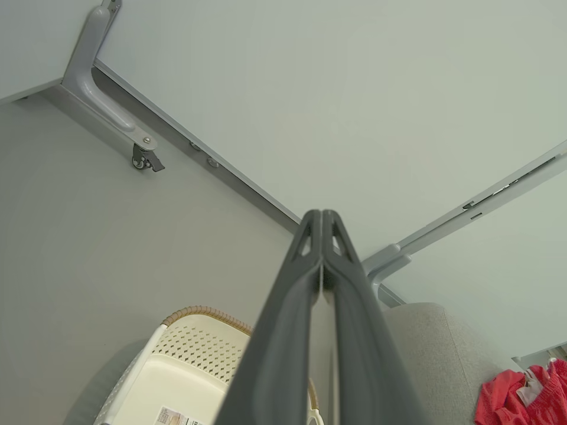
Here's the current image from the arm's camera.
From the camera's point of view, which is nearer: the point at column 393, row 296 or the point at column 268, row 263?
The point at column 268, row 263
Estimate the camera's range to the point at column 16, row 41. I need it in centimeters. Roughly is fine.
41cm
Looking from the camera, how much further away is the point at column 387, row 270 than the point at column 556, row 114, in centimeters? Roughly is fine.
36cm
